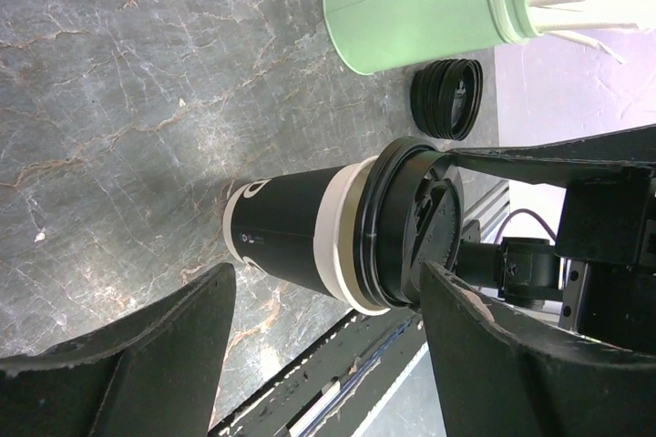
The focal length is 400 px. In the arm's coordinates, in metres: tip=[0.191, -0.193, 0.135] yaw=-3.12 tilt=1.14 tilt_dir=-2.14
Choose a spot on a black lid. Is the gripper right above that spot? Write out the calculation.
Black lid: at (408, 213)
Spot straight below the gripper: (158, 248)
Offset right in the image ≈ 0.038 m
Offset up in the image ≈ 0.020 m
Image right, in the arm's axes = (cos(yaw), sin(yaw)) = (cos(-3.12), sin(-3.12)) = (-1.000, -0.022)
Image up, in the arm's axes = (-sin(yaw), cos(yaw)) = (0.022, -1.000)
Move = offset right · image right + offset up · image up = 0.038 · (-1.000, -0.022) + 0.020 · (0.022, -1.000) = (-0.038, -0.021) m
New position = tip + move = (0.191, -0.193) + (-0.038, -0.021) = (0.153, -0.214) m
Distance to move = √((-0.038)² + (-0.021)²) = 0.043 m
Lined up (within 0.02 m)? 0.043 ≥ 0.02, so no
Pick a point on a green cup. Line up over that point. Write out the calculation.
Green cup: at (390, 34)
Spot straight below the gripper: (158, 248)
Offset right in the image ≈ 0.166 m
Offset up in the image ≈ 0.162 m
Image right, in the arm's axes = (cos(yaw), sin(yaw)) = (cos(-3.12), sin(-3.12)) = (-1.000, -0.022)
Image up, in the arm's axes = (-sin(yaw), cos(yaw)) = (0.022, -1.000)
Move = offset right · image right + offset up · image up = 0.166 · (-1.000, -0.022) + 0.162 · (0.022, -1.000) = (-0.162, -0.166) m
New position = tip + move = (0.191, -0.193) + (-0.162, -0.166) = (0.029, -0.359) m
Distance to move = √((-0.162)² + (-0.166)²) = 0.232 m
Lined up already (within 0.02 m)? 0.232 ≥ 0.02, so no
